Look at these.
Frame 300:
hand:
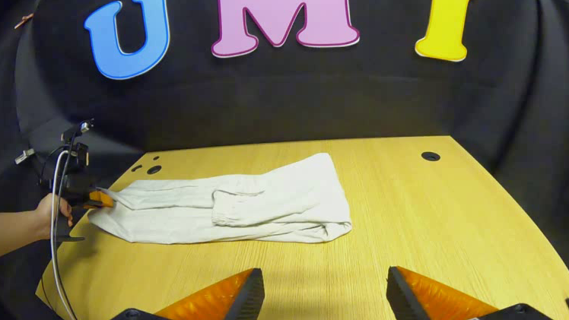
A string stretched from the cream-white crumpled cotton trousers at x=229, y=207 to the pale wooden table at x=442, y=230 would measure 434 millimetres.
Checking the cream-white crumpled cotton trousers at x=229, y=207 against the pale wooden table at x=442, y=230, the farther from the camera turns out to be the cream-white crumpled cotton trousers.
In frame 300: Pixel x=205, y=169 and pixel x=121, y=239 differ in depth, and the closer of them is pixel x=121, y=239.
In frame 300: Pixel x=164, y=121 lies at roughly 738 millimetres from the camera.
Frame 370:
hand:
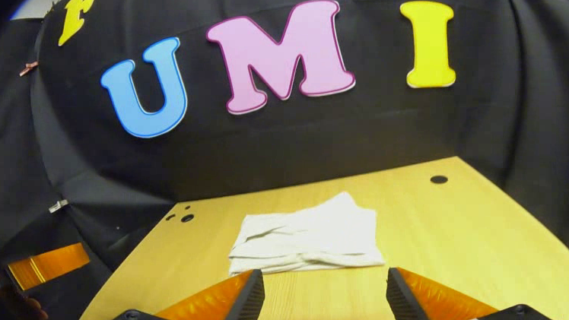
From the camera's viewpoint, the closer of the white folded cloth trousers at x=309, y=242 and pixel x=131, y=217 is the white folded cloth trousers at x=309, y=242.
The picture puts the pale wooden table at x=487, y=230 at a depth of 364 millimetres.
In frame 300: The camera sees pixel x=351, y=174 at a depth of 584 millimetres.
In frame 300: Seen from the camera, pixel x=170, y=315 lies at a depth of 87 millimetres.
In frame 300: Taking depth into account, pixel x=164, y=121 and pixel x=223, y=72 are 290 millimetres apart.
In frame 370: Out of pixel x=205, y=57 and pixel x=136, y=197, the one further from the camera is pixel x=136, y=197.
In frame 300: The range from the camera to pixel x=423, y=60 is 532 millimetres.
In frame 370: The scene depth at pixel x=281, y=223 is 600 millimetres.
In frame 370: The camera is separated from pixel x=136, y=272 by 559 millimetres.
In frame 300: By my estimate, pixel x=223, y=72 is 612 millimetres from the camera.
